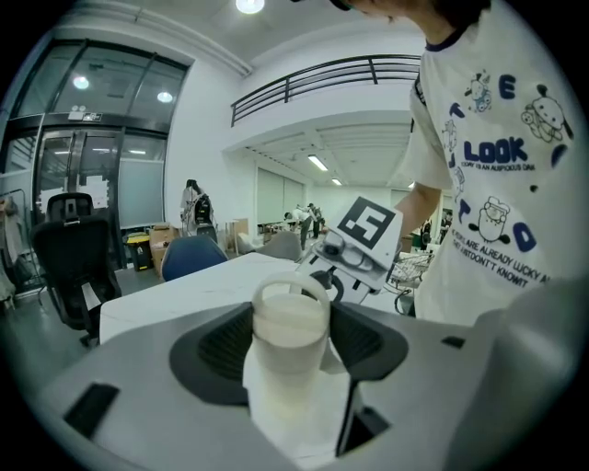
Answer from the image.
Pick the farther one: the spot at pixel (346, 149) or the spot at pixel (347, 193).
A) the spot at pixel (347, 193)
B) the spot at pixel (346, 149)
A) the spot at pixel (347, 193)
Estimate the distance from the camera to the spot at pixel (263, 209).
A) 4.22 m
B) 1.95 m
A) 4.22 m
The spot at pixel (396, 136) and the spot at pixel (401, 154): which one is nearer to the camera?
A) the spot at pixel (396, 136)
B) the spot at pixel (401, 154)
A) the spot at pixel (396, 136)
